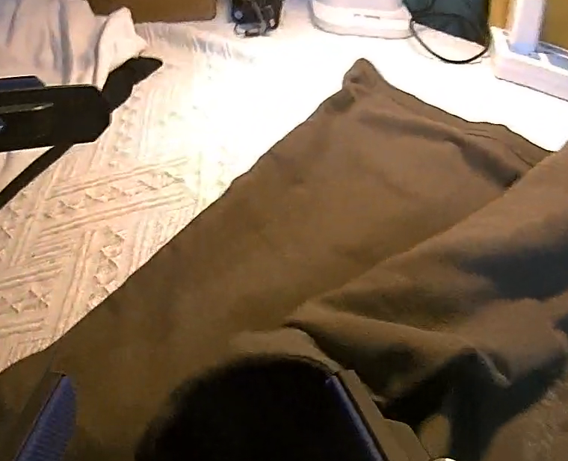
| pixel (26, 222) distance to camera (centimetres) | 25.0 |
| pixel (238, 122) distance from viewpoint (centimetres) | 31.6 |
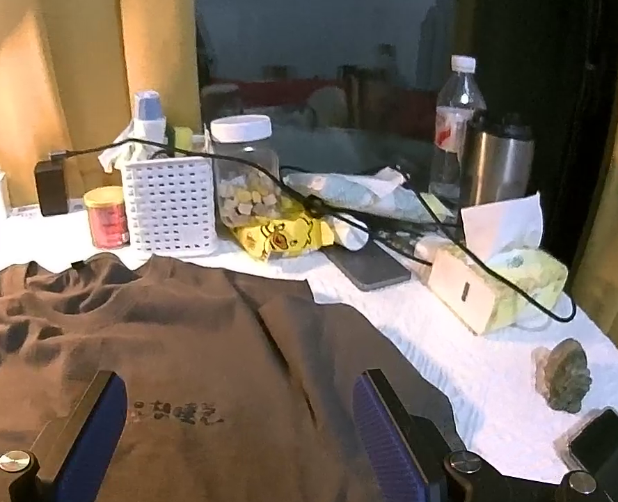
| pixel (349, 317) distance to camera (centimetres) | 34.8 |
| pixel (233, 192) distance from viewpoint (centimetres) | 44.8 |
